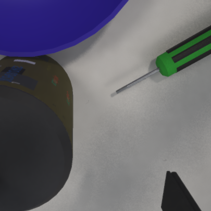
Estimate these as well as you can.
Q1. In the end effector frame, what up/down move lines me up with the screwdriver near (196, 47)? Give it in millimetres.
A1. up 57

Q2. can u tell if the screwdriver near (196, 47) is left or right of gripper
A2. right

